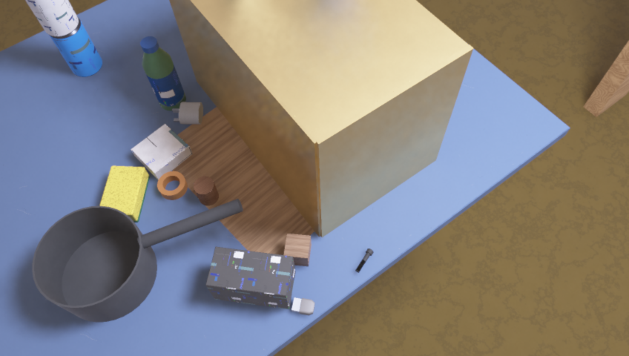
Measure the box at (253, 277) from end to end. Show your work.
Real size ~ 13.3 cm
Opposite edges: (209, 271), (293, 283)
Apparent size = sqrt((293 - 209)**2 + (283 - 271)**2) = 85 px
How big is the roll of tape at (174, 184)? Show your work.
Real size ~ 5.1 cm
Opposite edges: (159, 192), (185, 179)
Apparent size = sqrt((185 - 159)**2 + (192 - 179)**2) = 29 px
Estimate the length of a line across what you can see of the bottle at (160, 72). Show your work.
Real size ~ 5.3 cm
Opposite edges: (148, 78), (174, 67)
Apparent size = sqrt((174 - 148)**2 + (78 - 67)**2) = 28 px
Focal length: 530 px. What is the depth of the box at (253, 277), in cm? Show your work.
Distance from the camera = focal length * real size / apparent size = 530 * 13.3 / 85 = 82.9 cm
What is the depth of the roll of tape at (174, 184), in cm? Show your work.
Distance from the camera = focal length * real size / apparent size = 530 * 5.1 / 29 = 93.2 cm
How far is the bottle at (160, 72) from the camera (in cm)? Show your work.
Distance from the camera = focal length * real size / apparent size = 530 * 5.3 / 28 = 100.3 cm
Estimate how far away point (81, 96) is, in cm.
110.3
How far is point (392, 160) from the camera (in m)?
0.87
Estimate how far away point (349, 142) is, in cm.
71.8
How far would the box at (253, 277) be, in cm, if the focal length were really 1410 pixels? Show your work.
Distance from the camera = focal length * real size / apparent size = 1410 * 13.3 / 85 = 220.6 cm
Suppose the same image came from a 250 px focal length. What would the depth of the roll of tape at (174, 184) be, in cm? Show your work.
Distance from the camera = focal length * real size / apparent size = 250 * 5.1 / 29 = 44.0 cm
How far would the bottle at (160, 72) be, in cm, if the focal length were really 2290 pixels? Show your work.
Distance from the camera = focal length * real size / apparent size = 2290 * 5.3 / 28 = 433.5 cm
